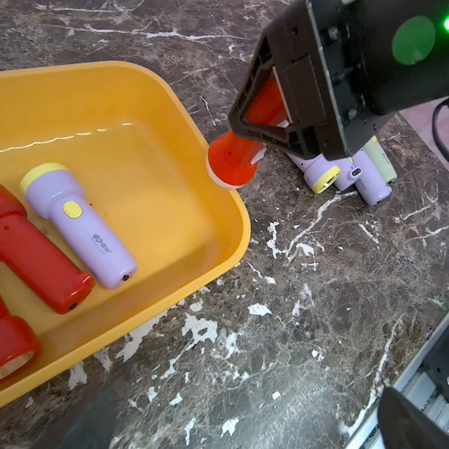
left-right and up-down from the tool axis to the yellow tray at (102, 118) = left 167 millimetres, up 65 millimetres
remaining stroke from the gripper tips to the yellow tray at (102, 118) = 287 millimetres
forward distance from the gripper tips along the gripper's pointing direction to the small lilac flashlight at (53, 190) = 178 millimetres
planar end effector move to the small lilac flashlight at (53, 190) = left 171 millimetres, up 17 millimetres
